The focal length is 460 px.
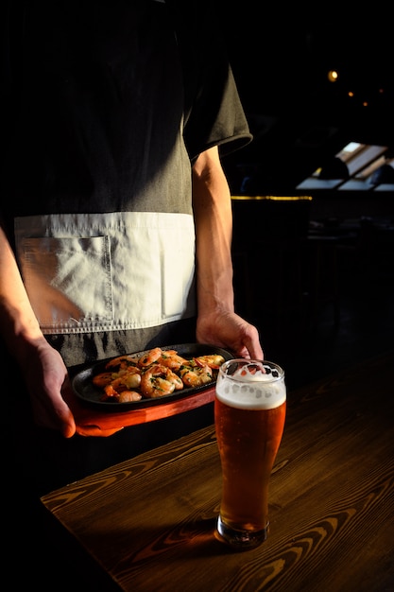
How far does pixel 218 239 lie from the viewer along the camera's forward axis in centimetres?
151

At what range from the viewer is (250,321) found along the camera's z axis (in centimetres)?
573

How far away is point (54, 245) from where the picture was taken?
1197 millimetres

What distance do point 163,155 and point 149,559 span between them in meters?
1.04

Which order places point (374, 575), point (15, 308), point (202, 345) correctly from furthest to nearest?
point (202, 345)
point (15, 308)
point (374, 575)

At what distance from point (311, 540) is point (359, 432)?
0.39 metres

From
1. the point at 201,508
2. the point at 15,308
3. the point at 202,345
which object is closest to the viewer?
the point at 201,508

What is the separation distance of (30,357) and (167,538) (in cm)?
52

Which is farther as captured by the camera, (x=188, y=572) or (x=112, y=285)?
(x=112, y=285)

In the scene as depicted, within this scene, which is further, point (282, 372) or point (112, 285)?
point (112, 285)

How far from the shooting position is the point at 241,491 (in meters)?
0.71

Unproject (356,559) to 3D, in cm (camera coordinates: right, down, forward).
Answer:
(23, 38, 66)

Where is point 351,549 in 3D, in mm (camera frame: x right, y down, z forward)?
(230, 380, 684)

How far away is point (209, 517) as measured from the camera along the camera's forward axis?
750 millimetres

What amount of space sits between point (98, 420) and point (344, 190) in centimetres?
1419

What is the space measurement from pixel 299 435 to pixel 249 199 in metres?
4.99

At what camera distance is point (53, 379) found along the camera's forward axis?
94 cm

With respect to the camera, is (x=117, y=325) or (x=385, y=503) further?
(x=117, y=325)

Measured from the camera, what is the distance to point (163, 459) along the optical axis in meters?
0.92

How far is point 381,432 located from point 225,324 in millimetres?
506

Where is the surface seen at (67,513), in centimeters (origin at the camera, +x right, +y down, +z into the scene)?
(-22, 36, 76)

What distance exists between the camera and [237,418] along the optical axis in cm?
71

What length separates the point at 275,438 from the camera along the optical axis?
2.41 ft
